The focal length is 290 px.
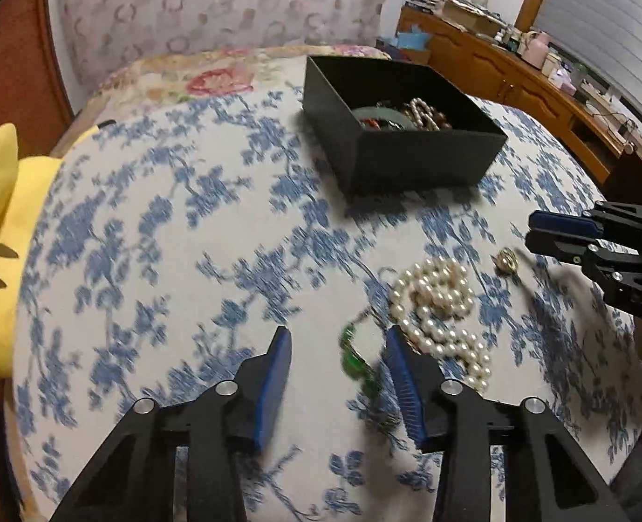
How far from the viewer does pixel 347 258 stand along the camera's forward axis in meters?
0.17

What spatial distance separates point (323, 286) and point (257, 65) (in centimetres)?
113.2

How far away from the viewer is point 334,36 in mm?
1591

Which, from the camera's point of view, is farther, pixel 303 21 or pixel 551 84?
pixel 303 21

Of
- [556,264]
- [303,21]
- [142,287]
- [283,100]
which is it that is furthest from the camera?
[303,21]

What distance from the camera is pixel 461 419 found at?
0.06 metres

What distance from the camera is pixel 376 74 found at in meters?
0.23

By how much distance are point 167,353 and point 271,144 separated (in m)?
0.17

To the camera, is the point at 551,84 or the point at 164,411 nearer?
the point at 164,411

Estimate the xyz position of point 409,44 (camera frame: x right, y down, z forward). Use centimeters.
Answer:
(54.2, -139.1, 139.1)

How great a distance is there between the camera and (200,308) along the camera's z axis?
0.14 m

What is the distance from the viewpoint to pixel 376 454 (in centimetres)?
11.3

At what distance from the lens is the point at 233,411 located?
0.07m

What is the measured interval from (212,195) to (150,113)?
0.16 meters

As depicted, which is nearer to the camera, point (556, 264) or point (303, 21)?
point (556, 264)

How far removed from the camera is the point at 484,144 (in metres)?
0.17

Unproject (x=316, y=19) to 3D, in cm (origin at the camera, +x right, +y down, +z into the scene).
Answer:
(-6.5, -165.4, 144.9)

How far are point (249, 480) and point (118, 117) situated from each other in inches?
38.63

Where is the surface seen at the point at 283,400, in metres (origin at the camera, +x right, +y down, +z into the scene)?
(-0.019, 0.066, 0.124)

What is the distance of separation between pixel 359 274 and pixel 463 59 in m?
1.78

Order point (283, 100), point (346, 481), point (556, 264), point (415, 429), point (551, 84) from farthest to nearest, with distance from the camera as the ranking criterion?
point (551, 84) → point (283, 100) → point (556, 264) → point (346, 481) → point (415, 429)

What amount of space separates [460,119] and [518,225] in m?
0.11

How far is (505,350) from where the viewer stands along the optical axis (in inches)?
5.68
